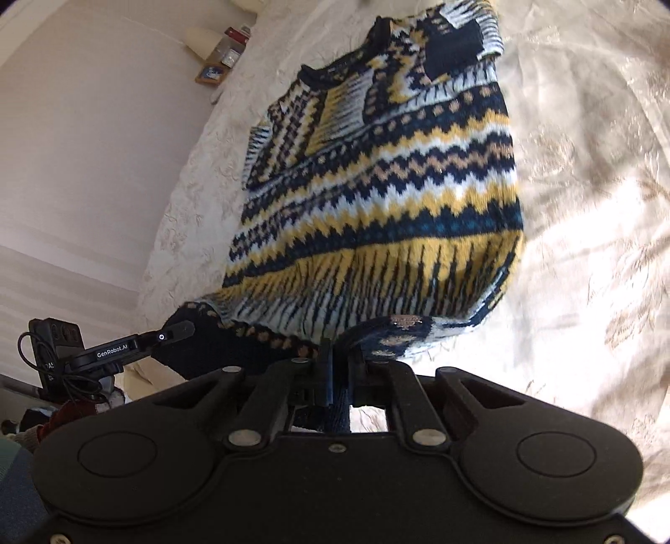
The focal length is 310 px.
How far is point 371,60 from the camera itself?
0.330 m

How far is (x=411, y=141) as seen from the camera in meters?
0.244

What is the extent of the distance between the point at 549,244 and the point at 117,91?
1829 mm

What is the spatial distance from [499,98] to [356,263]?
0.180 m

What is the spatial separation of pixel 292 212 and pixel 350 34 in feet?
1.095

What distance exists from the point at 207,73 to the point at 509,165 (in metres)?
1.914

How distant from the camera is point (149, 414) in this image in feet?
0.187

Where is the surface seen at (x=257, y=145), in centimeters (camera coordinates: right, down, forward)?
(-14.0, -22.5, 48.6)

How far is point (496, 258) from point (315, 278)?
165 mm

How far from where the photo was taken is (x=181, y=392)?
7.3 centimetres

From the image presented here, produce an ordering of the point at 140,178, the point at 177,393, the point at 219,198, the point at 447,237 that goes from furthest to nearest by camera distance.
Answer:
the point at 140,178, the point at 219,198, the point at 447,237, the point at 177,393

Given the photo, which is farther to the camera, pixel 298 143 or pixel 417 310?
pixel 298 143

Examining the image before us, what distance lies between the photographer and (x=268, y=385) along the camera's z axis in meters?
0.080

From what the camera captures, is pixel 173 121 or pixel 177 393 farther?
pixel 173 121

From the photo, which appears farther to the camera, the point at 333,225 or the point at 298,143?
the point at 298,143

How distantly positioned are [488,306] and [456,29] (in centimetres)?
29.0

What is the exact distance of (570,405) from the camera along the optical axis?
11.8 centimetres

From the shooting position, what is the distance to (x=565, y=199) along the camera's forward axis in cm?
14.8

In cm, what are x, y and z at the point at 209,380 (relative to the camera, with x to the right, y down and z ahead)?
(-3.8, 3.0, 8.2)

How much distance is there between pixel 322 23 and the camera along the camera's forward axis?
20.29 inches

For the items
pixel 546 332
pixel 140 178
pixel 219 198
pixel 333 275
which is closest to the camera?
pixel 546 332

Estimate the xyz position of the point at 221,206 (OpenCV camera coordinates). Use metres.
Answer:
(-0.222, -0.134, 0.547)

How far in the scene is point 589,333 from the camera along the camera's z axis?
122mm
